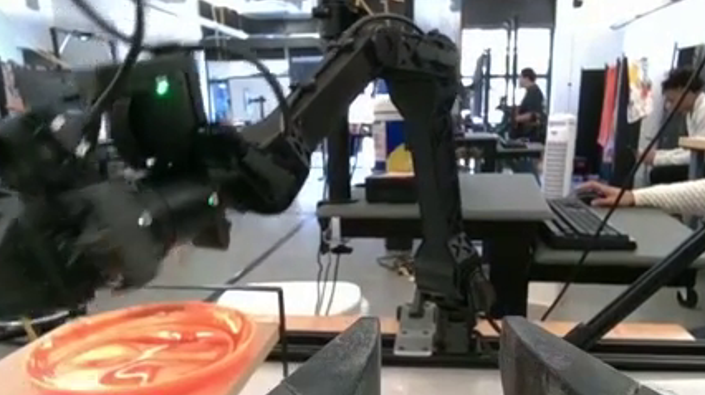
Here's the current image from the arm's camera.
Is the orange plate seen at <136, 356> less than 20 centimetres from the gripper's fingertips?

No.

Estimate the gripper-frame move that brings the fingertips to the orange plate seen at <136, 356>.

20.0 centimetres to the left, 14.8 centimetres down, 24.7 centimetres forward.

